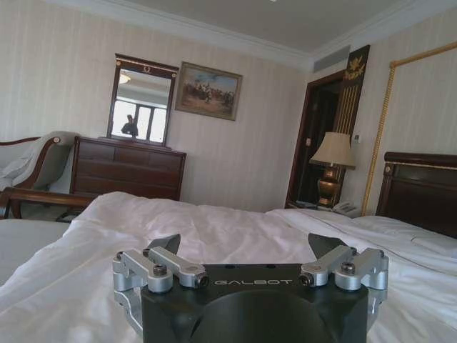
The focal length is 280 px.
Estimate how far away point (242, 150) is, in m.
3.813
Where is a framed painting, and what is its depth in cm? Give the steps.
Position in the image: (208, 90)
Edges: (178, 85), (238, 96)
Apparent size = sqrt((238 - 178)**2 + (96 - 85)**2) = 61 px
Real size ~ 78.5 cm
Depth = focal length * real size / apparent size = 280 * 78.5 / 61 = 360.3 cm
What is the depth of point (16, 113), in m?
3.108
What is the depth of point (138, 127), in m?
3.424
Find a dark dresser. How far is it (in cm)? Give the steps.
Position in the image: (127, 168)
Edges: (72, 165), (182, 171)
Apparent size = sqrt((182 - 72)**2 + (171 - 165)**2) = 110 px
Real size ~ 113.5 cm
Depth = focal length * real size / apparent size = 280 * 113.5 / 110 = 288.9 cm
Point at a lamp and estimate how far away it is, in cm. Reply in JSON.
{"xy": [332, 166], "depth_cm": 273.5}
